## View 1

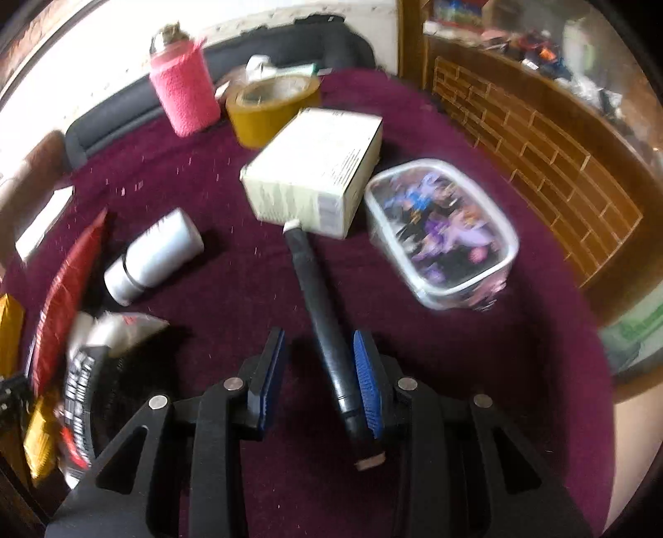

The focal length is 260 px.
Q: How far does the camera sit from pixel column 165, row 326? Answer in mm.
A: 132 mm
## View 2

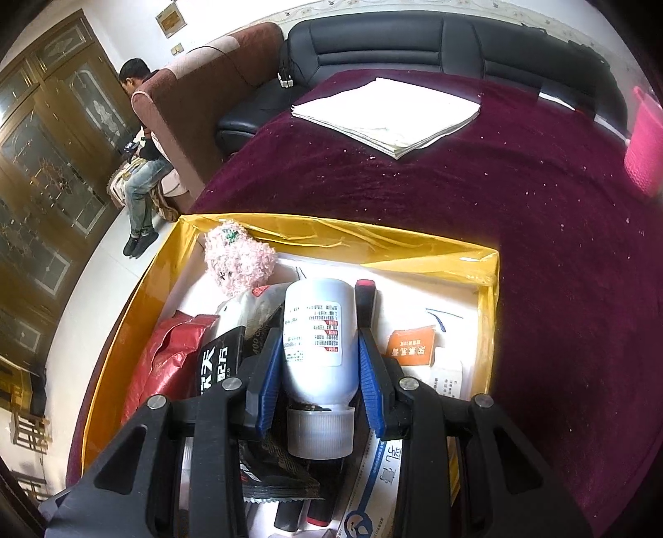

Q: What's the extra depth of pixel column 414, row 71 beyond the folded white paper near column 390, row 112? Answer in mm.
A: 71 mm
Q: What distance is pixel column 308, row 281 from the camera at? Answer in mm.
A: 110 mm
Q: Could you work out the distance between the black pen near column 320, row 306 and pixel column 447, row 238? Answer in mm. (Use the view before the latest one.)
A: 75 mm
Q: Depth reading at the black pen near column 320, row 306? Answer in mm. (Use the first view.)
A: 126 mm
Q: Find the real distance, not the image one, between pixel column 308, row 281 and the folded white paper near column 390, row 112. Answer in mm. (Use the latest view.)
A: 247 mm
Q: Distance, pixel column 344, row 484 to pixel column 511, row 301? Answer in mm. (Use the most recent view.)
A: 140 mm
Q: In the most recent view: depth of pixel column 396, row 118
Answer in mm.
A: 234 mm
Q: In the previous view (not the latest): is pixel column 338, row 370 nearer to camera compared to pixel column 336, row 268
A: yes
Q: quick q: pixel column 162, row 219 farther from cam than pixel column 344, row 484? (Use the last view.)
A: yes
